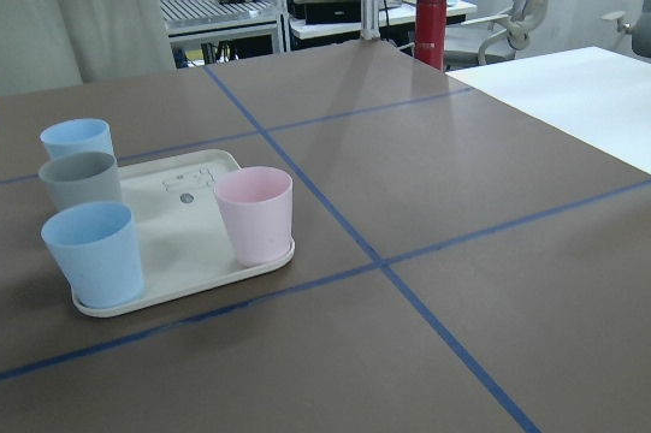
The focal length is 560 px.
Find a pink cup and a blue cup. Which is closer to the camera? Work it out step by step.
Pink cup: pixel (254, 227), depth ~ 53.4 cm
Blue cup: pixel (92, 265), depth ~ 47.5 cm
Comparison: 47.5 < 53.4
Answer: blue cup
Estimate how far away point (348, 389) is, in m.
0.441
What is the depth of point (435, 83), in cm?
102.5
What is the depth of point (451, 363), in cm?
46.1
